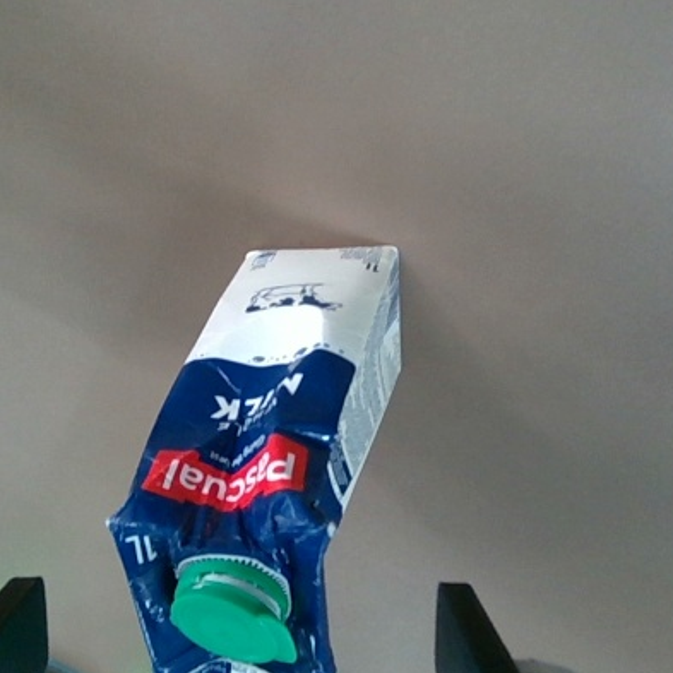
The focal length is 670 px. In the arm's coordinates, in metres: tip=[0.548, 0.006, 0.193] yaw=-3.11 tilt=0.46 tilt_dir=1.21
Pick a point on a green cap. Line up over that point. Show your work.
Green cap: at (232, 603)
Going straight down, the gripper lands at: (248, 598)
Offset right in the picture ≈ -0.003 m
Offset up in the picture ≈ 0.001 m
Picture right, in the arm's axes = (cos(yaw), sin(yaw)) = (cos(-3.11), sin(-3.11)) = (-1.000, -0.032)
Picture up, in the arm's axes = (-sin(yaw), cos(yaw)) = (0.032, -1.000)
Move = offset right * picture right + offset up * picture up = -0.003 * (-1.000, -0.032) + 0.001 * (0.032, -1.000) = (0.003, -0.001) m
Goal = tip + move = (0.548, 0.006) + (0.003, -0.001) = (0.551, 0.005) m
Length of the move = sqrt(0.003^2 + (-0.001)^2) = 0.003 m
Lined up already (within 0.02 m)? 0.003 < 0.02, so yes
